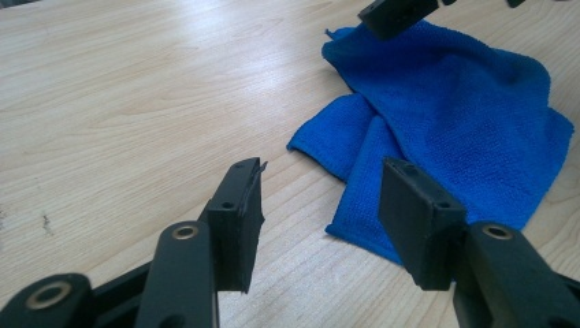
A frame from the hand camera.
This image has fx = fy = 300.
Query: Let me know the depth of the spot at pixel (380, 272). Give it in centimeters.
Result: 15.1 cm
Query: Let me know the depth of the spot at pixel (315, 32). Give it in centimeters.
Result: 29.9 cm
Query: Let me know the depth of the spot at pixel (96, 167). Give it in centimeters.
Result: 18.7 cm
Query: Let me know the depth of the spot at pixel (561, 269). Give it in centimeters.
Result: 15.4 cm
